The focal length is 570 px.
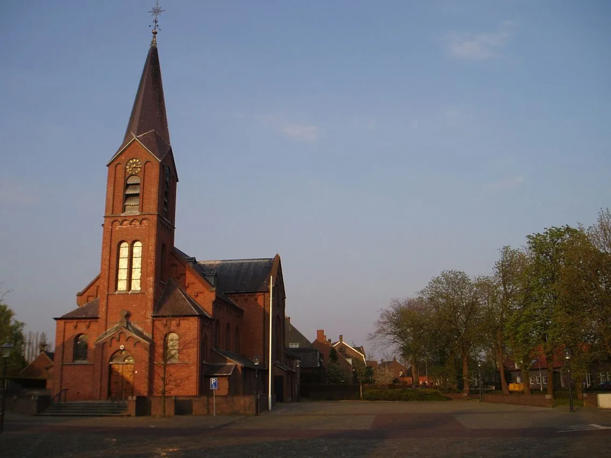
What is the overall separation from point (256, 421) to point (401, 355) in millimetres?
45502

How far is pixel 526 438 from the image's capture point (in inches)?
808

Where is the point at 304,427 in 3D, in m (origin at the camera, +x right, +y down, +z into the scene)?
(-0.04, 9.28, 26.50)

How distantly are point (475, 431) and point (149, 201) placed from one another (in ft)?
93.6

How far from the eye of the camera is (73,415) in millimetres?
35562

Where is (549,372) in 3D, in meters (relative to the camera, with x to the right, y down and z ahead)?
(20.53, 12.07, 47.62)

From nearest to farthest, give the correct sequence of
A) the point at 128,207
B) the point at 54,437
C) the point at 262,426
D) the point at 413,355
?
the point at 54,437, the point at 262,426, the point at 128,207, the point at 413,355

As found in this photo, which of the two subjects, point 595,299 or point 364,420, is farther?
point 595,299

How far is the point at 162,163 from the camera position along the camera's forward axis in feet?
143

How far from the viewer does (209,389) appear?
4041 cm

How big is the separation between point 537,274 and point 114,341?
32492 mm

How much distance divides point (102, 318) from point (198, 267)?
15.3 meters

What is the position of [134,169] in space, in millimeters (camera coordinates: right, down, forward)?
(-13029, -4561, 43031)

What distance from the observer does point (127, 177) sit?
43125mm

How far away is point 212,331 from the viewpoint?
4362 cm

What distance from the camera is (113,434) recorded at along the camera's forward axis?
23594 mm

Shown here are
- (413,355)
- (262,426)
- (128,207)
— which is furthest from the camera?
(413,355)

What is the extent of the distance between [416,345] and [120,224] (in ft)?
130

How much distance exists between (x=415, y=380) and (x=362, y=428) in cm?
5318

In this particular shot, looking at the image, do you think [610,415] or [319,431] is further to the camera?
[610,415]

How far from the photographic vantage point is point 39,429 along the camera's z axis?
1024 inches

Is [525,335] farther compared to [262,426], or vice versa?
[525,335]

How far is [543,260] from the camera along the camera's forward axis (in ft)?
148
